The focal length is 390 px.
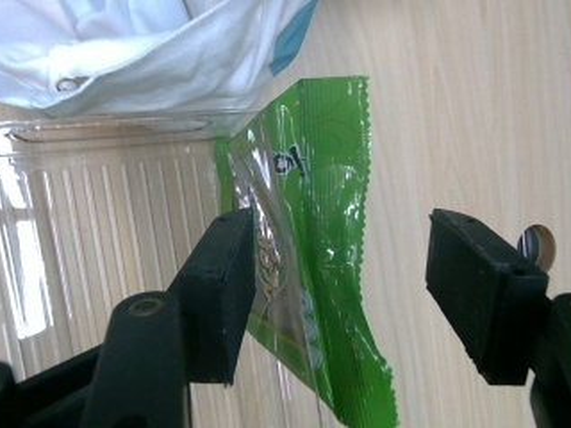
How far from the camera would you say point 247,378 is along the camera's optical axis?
0.868ft

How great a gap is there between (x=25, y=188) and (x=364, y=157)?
7.86 inches

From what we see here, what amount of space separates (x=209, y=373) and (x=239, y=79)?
137mm

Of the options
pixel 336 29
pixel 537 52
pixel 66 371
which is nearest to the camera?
pixel 66 371

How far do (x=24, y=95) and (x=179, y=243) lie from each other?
129mm

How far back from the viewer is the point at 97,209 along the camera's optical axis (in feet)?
0.772

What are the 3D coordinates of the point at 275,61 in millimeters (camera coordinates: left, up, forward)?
(5, 83, 211)

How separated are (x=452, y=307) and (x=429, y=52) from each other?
26.6 centimetres

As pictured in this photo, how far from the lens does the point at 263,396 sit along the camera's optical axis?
10.57 inches

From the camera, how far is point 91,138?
0.233 m

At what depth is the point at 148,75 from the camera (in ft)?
0.487

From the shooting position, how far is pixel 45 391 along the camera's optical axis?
0.064m

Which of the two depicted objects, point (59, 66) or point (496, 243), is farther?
point (59, 66)

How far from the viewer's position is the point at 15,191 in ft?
0.732

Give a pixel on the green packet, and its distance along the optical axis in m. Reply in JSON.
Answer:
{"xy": [323, 222], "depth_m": 0.122}

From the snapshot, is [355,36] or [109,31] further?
[355,36]

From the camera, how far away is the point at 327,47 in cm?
27.2

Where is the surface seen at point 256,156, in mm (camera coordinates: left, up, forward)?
(11, 22, 149)
